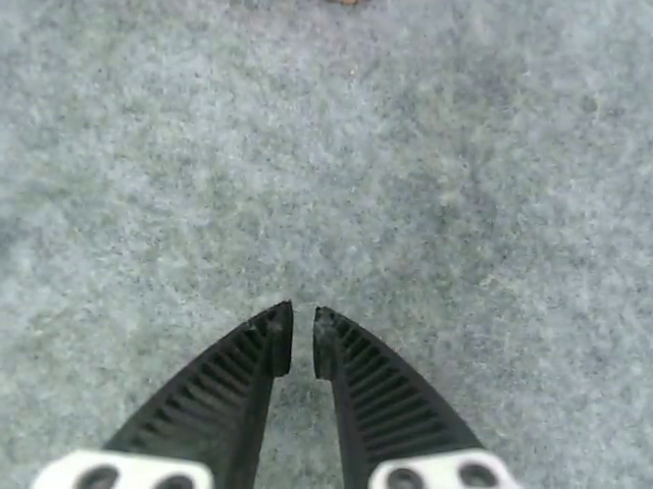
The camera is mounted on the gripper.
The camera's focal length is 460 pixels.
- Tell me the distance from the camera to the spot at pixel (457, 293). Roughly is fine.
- 6 inches
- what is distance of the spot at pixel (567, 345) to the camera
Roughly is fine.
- 6 inches
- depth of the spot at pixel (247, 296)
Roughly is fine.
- 5 inches
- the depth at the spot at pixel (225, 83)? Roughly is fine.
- 6 inches
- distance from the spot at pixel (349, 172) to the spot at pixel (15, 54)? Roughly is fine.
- 4 inches
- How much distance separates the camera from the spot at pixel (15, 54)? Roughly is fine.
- 5 inches
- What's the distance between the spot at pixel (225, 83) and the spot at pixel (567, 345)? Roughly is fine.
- 5 inches
